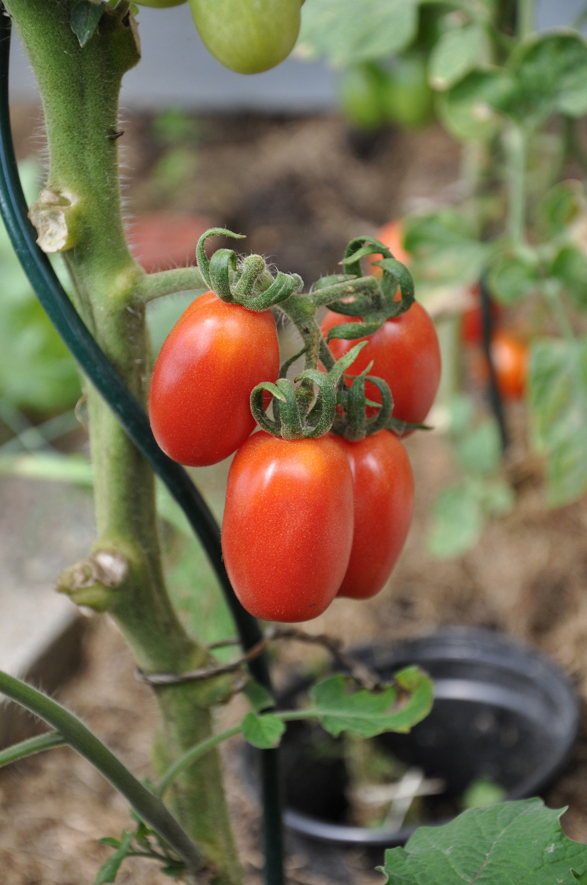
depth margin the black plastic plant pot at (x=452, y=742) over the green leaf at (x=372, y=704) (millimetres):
281
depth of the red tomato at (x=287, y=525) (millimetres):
336
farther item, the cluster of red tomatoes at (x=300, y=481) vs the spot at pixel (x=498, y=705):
spot at pixel (x=498, y=705)
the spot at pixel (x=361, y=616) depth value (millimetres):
825
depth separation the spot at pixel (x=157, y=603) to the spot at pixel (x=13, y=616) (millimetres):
398
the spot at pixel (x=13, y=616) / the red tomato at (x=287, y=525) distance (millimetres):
505
